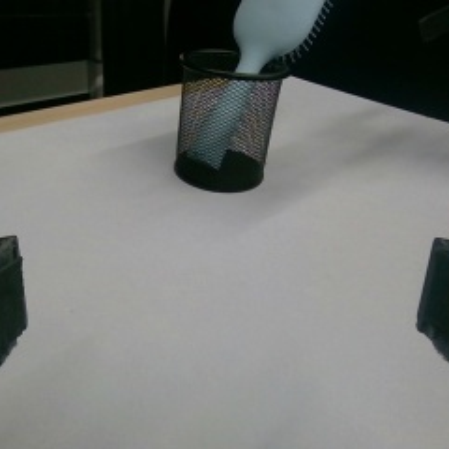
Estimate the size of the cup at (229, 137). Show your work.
Physical size ≈ 12.8 cm
Opposite edges: (226, 192), (236, 52)
Size in the image = √((236 − 226)² + (192 − 52)²) = 140 px
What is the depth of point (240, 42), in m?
0.341
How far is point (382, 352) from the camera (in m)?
0.222
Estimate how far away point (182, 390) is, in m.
0.191
